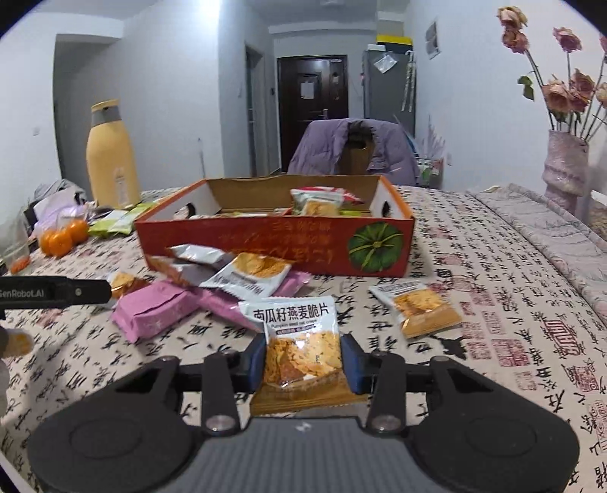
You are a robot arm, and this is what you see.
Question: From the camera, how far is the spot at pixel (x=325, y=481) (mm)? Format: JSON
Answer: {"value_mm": 40}

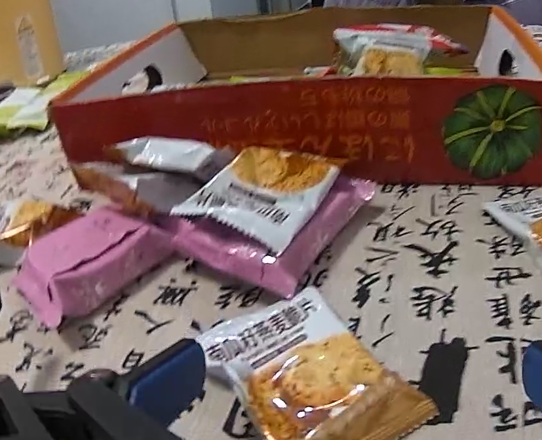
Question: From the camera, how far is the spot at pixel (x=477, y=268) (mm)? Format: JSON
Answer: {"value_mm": 216}

